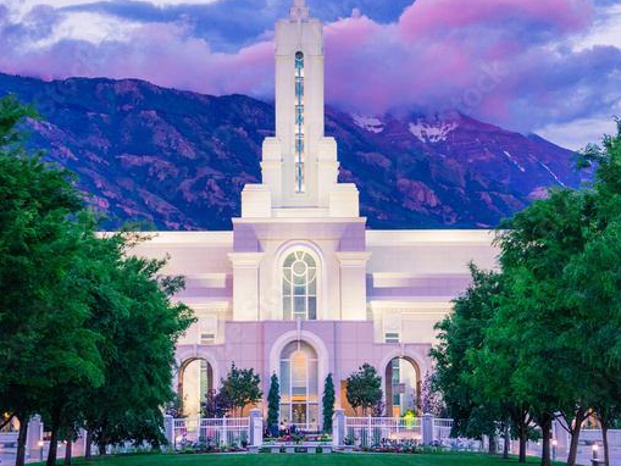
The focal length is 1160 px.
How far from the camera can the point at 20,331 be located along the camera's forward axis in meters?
28.8

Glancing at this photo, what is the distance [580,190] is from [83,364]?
15.0 metres

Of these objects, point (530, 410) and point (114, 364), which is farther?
point (530, 410)

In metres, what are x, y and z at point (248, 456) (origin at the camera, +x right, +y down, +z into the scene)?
(-3.18, 11.41, 60.07)

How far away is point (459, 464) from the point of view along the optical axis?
50945 mm

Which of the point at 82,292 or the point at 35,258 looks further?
the point at 82,292

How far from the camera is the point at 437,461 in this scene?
53748 millimetres

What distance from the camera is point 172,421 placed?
73.2 meters

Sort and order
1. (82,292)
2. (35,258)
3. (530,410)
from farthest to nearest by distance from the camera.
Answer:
(530,410) → (82,292) → (35,258)

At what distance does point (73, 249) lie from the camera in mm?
29150

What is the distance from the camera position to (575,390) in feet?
108

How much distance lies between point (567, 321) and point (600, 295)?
184 inches

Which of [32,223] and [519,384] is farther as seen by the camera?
[519,384]

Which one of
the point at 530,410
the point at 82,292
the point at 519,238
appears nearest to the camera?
the point at 82,292

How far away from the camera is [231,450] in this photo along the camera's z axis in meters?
68.8

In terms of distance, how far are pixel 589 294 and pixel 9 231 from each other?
14.0 metres

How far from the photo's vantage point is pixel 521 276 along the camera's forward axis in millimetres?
38175

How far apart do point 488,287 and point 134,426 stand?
18.3 meters

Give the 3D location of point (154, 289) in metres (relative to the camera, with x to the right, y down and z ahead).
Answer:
(-5.93, 2.14, 44.22)

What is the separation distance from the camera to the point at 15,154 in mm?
30636

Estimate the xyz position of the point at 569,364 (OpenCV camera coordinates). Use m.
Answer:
(7.12, 3.60, 32.35)

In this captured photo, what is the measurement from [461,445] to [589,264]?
46.4 metres

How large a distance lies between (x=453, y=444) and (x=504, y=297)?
96.7 feet
